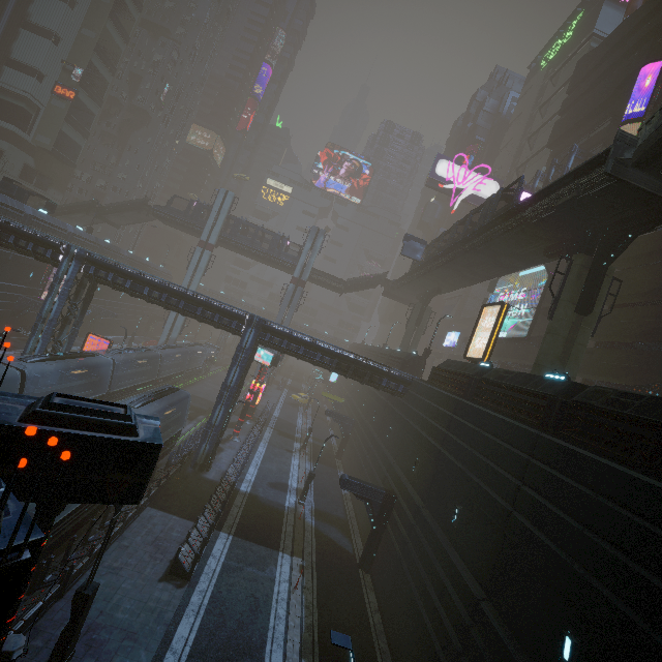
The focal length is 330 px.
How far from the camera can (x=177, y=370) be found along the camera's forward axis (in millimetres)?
41250

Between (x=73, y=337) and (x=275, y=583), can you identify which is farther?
(x=73, y=337)

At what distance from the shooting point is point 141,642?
11.6 meters

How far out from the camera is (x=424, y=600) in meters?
14.0

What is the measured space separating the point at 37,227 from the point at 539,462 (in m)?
48.2

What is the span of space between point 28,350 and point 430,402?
2788cm

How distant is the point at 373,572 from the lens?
65.5 feet

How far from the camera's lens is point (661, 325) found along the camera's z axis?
1973 centimetres

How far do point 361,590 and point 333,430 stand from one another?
103ft

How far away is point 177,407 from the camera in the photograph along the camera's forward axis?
24031 mm

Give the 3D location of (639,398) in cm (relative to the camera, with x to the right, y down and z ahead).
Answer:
(891, 196, 955)

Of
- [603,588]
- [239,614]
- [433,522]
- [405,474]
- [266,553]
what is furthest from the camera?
[405,474]

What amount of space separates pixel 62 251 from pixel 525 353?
38729 millimetres

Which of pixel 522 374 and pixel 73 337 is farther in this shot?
pixel 73 337

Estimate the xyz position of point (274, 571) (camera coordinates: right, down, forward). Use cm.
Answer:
(-295, 1258, 1731)

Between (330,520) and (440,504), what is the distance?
37.4ft

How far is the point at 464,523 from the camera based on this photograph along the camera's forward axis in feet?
44.9

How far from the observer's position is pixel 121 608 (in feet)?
41.0

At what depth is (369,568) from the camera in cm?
1995

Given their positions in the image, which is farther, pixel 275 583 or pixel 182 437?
pixel 182 437

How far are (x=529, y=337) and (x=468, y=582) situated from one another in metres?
24.7

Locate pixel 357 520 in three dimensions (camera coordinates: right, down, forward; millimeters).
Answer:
(2059, 14820, 25844)

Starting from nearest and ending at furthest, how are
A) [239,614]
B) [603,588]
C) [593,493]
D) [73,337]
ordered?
1. [603,588]
2. [593,493]
3. [239,614]
4. [73,337]
